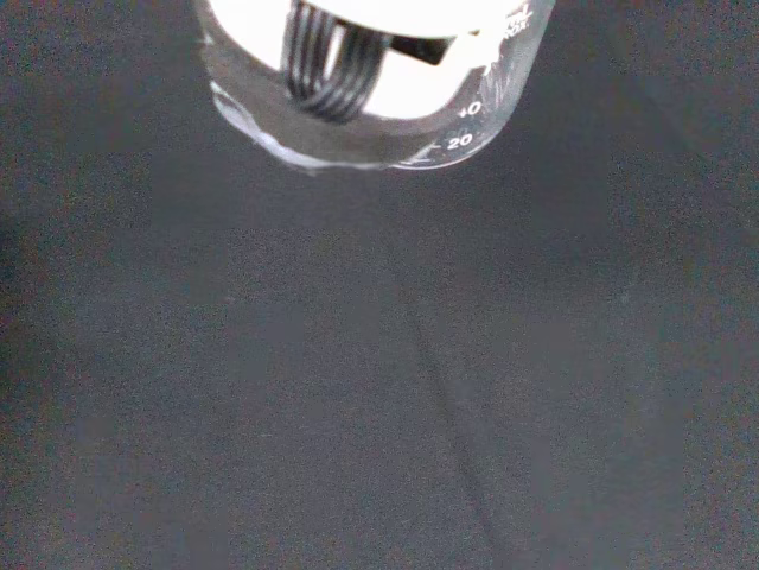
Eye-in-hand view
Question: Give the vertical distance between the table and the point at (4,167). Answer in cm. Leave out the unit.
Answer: 0.0

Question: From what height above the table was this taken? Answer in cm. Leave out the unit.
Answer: 32.2

